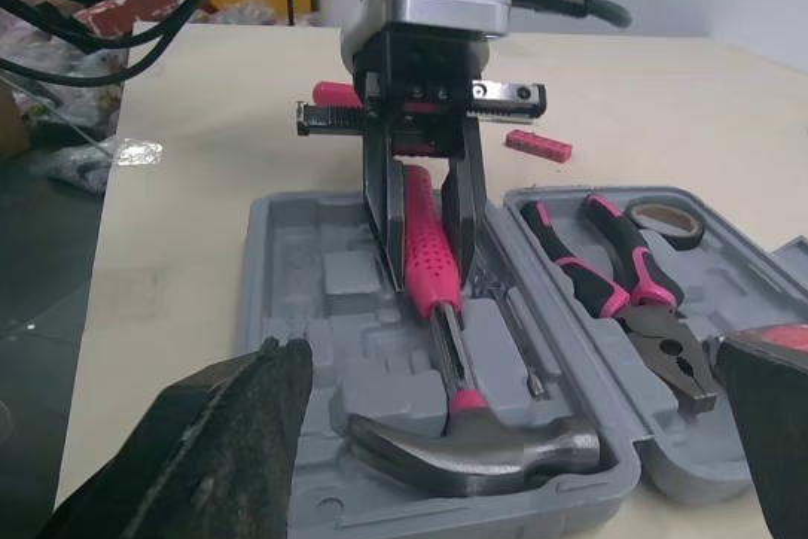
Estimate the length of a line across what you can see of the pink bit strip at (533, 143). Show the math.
Actual span ≈ 5.0 cm
Endpoints: (507, 136), (571, 155)
Apparent span = √((571 − 507)² + (155 − 136)²) = 67 px
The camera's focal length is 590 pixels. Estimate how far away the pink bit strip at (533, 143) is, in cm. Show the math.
Depth = focal length × actual span / apparent span = 590 × 5.0 / 67 = 44.0 cm
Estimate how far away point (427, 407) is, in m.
0.198
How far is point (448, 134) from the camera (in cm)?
25.0
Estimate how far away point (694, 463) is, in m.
0.187
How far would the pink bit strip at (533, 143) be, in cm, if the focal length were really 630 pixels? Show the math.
Depth = focal length × actual span / apparent span = 630 × 5.0 / 67 = 47.0 cm
